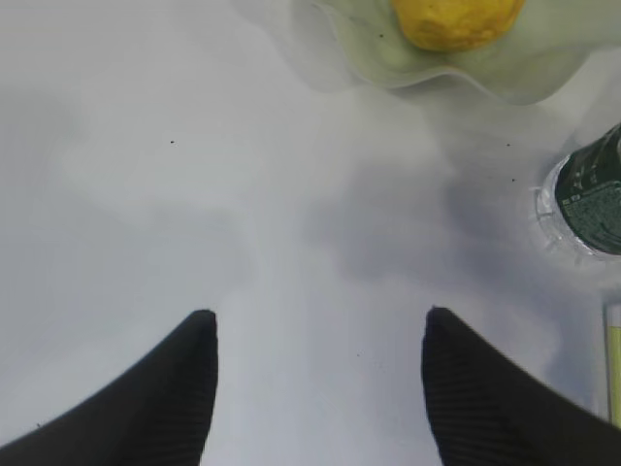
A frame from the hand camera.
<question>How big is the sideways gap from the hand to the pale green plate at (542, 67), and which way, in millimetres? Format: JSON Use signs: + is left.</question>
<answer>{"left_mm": -117}</answer>
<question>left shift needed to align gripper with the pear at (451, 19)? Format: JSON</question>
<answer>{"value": false}</answer>
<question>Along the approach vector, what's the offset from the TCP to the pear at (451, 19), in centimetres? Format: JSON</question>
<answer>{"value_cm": 16.7}</answer>
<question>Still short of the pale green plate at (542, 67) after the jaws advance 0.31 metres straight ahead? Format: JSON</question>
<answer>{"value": false}</answer>
